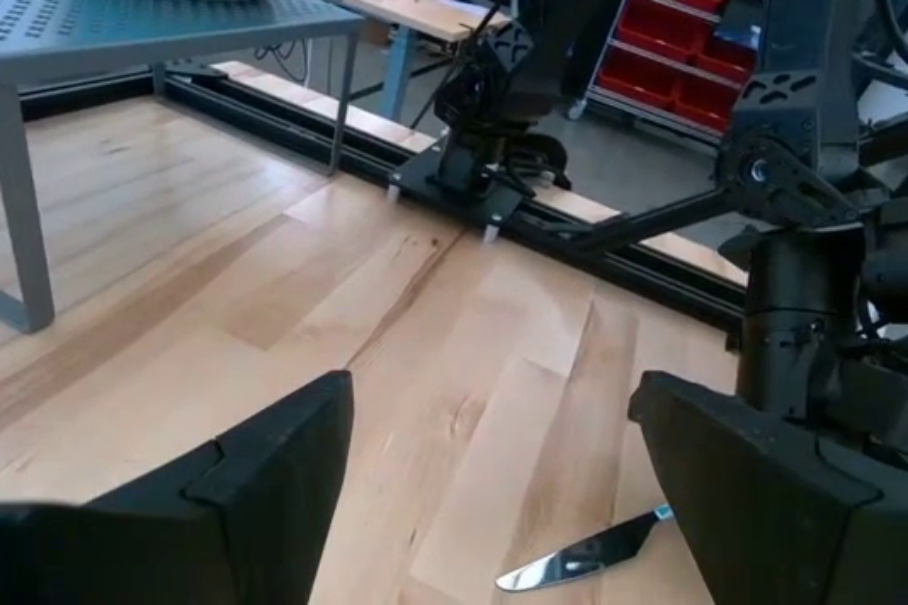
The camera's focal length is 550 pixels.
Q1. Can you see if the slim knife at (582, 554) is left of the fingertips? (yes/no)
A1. No.

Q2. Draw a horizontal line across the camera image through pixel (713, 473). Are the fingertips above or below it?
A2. The fingertips appear above pixel (713, 473) in the camera image.

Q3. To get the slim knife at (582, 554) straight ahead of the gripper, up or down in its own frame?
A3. It's down in the gripper's frame.

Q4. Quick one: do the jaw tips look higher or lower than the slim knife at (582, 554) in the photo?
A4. In the photo, the jaw tips appear higher than the slim knife at (582, 554).

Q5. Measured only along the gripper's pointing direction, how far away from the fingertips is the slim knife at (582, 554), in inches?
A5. Around 5.2 in to go.

